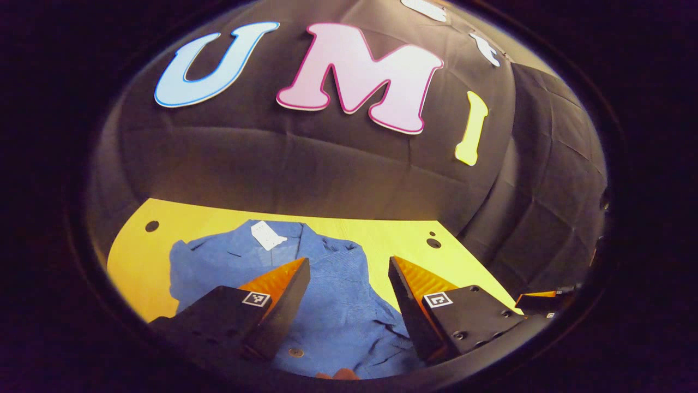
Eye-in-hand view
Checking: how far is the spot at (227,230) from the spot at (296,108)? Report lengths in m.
0.362 m
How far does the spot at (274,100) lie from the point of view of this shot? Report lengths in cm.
27.0 cm
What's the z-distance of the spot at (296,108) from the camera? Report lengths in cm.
29.8 cm
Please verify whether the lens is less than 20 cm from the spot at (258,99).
no
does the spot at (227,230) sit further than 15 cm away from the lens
yes
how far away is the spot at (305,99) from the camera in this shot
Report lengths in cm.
29.2 cm
